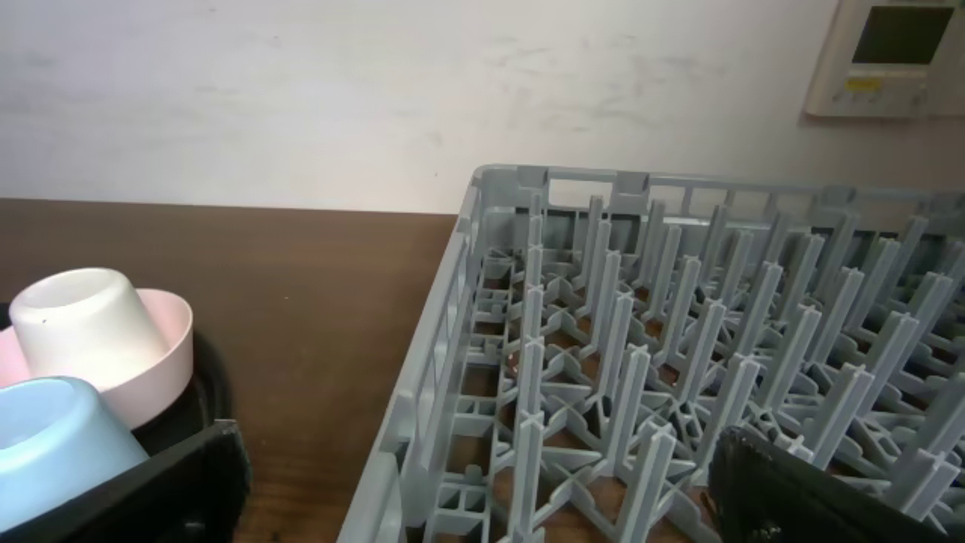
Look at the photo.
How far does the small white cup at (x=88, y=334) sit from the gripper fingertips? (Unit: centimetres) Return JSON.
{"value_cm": 28.8}
